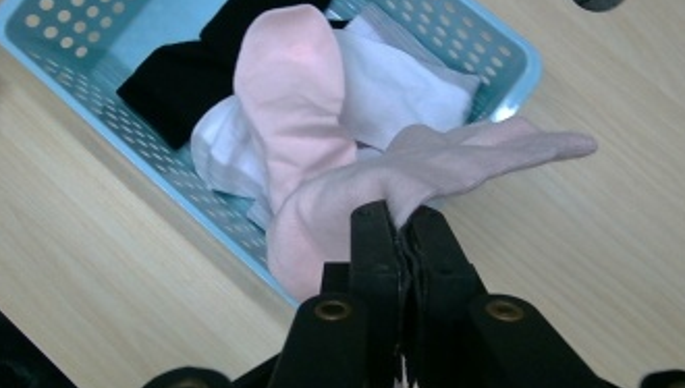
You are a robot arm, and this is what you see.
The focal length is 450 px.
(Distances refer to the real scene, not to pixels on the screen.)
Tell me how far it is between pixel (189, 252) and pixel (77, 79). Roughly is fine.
6 inches
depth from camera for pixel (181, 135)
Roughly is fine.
14 inches
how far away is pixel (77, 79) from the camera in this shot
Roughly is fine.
13 inches
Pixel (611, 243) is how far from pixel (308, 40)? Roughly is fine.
11 inches
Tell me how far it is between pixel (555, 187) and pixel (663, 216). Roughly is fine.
3 inches
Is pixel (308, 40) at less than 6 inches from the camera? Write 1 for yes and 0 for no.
0
